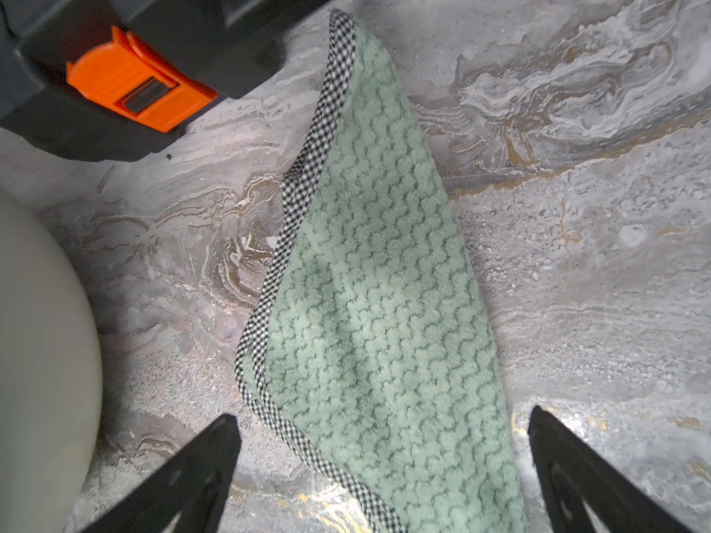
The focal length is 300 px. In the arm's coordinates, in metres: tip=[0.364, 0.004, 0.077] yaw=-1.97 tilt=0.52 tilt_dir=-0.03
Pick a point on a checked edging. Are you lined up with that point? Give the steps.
Checked edging: pixel (279, 263)
Where the gripper would land: (412, 370)
Error right in the picture ≈ -0.072 m
Error up in the picture ≈ 0.050 m
Picture right, in the arm's axes = (cos(yaw), sin(yaw)) = (cos(-1.97), sin(-1.97)) = (-0.389, -0.921)
Picture up, in the arm's axes = (-sin(yaw), cos(yaw)) = (0.921, -0.389)
Move = error right × picture right + error up × picture up = -0.072 × (-0.389, -0.921) + 0.050 × (0.921, -0.389) = (0.074, 0.047) m
Target = tip + move = (0.364, 0.004) + (0.074, 0.047) = (0.438, 0.051) m
Distance to move = √(0.074² + 0.047²) = 0.088 m
Lined up (within 0.02 m)? 0.088 ≥ 0.02, so no
